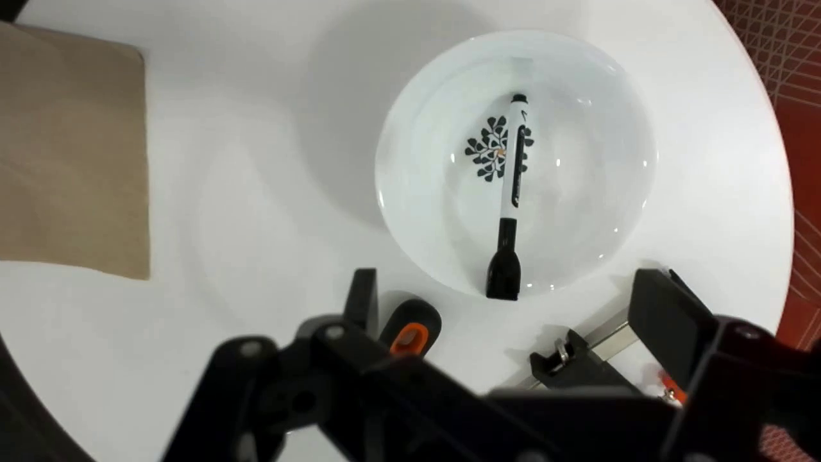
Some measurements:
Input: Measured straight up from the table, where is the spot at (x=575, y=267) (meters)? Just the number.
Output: 0.051
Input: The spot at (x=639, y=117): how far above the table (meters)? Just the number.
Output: 0.039
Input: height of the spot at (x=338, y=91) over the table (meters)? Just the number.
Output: 0.000
